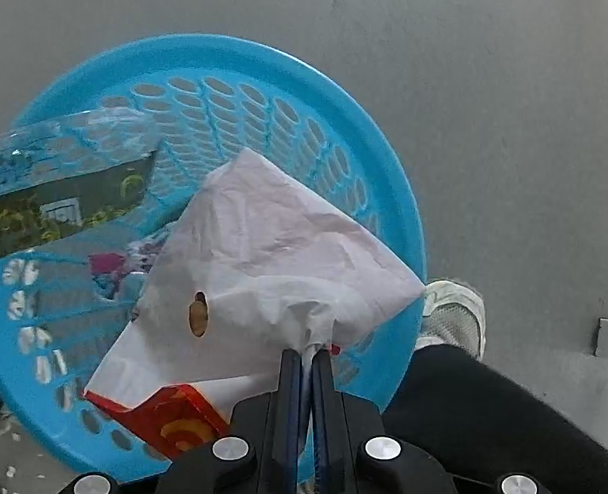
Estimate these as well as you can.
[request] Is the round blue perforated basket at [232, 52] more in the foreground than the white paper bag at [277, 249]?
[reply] no
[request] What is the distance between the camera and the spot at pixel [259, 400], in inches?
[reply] about 3.9 inches
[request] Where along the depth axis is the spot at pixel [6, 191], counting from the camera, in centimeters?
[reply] about 14.8 centimeters
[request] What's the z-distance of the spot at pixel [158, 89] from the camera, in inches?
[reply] about 10.1 inches
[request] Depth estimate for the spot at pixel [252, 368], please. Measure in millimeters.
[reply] about 130 millimeters
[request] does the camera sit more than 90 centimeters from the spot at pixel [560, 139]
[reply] no
